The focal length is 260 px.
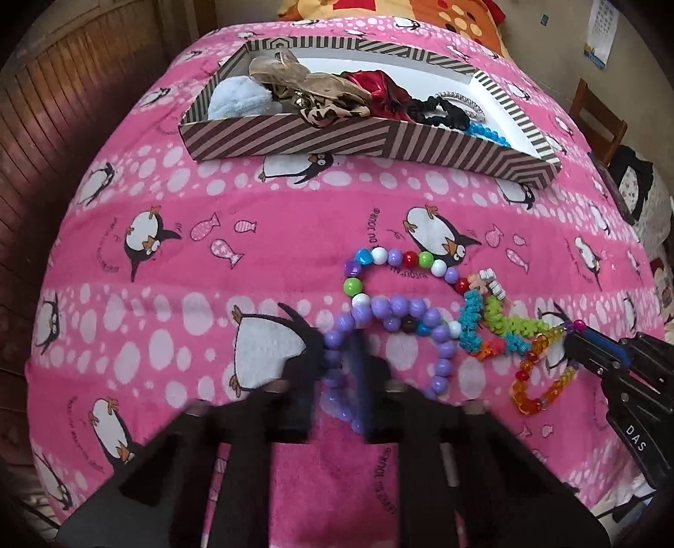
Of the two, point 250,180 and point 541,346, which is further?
point 250,180

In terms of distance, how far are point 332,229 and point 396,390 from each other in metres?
0.10

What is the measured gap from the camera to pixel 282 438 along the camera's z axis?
0.214 ft

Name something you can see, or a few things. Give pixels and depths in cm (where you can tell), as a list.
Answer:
- pink penguin blanket [295, 218]: 14.9 cm
- purple bead bracelet [438, 337]
- chair [598, 114]

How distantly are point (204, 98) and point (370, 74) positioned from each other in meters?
0.15

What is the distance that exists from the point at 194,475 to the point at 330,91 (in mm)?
184

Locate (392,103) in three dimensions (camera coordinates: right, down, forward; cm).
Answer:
(4.9, -14.2, 17.5)

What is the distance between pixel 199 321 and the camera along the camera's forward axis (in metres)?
0.12

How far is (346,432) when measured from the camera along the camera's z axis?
0.10 meters

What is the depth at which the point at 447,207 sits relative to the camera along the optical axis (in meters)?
0.16

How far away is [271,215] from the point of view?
0.489 ft

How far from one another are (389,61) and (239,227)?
31.3cm

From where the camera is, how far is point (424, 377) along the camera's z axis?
0.387ft

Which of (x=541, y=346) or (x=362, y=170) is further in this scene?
(x=362, y=170)

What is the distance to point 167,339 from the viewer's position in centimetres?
11.4

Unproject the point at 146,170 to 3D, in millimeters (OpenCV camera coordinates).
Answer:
(-154, -86, 159)

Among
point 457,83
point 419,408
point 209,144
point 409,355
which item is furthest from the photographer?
point 457,83

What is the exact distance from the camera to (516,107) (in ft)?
0.65
